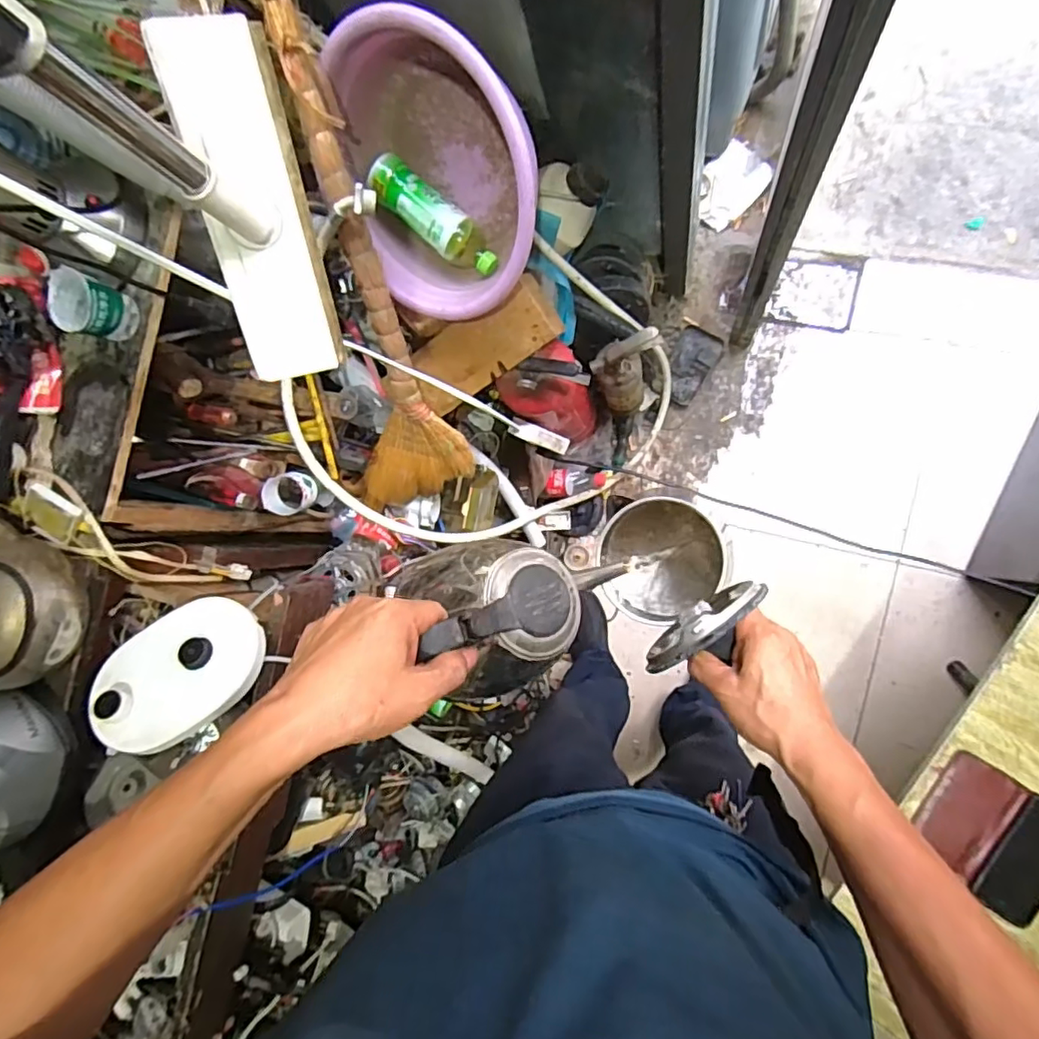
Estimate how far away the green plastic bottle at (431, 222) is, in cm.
85.3
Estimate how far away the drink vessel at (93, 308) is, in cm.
66.8
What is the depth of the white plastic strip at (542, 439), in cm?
109.2
